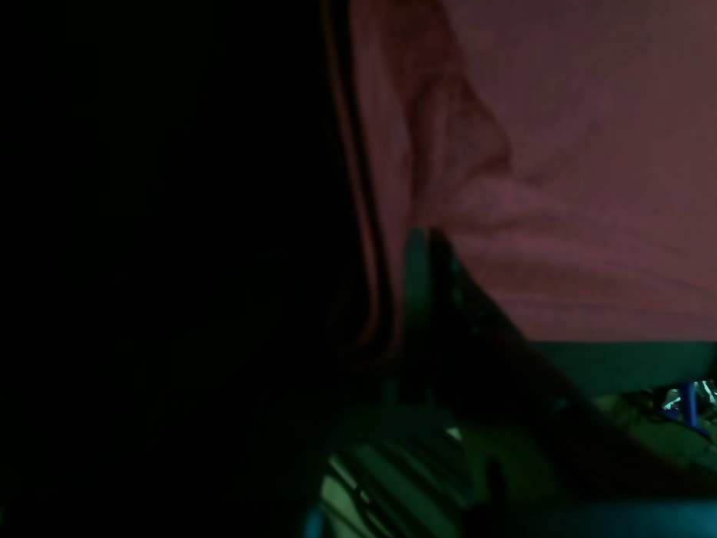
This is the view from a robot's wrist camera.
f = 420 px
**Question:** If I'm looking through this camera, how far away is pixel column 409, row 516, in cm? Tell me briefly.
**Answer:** Pixel column 409, row 516 appears at a camera distance of 29.8 centimetres.

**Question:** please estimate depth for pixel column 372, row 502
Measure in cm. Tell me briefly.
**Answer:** Looking through the camera, pixel column 372, row 502 is about 32.3 centimetres away.

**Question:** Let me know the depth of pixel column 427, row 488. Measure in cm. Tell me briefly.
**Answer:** The camera sees pixel column 427, row 488 at a depth of 29.7 centimetres.

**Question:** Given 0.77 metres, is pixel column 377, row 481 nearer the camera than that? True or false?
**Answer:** true

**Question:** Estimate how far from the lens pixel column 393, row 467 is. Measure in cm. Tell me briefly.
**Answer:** Measured from the camera, pixel column 393, row 467 is 32.2 centimetres away.

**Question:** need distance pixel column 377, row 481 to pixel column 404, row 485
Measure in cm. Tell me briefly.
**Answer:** Measured in 3D, the distance from pixel column 377, row 481 to pixel column 404, row 485 is 2.7 centimetres.

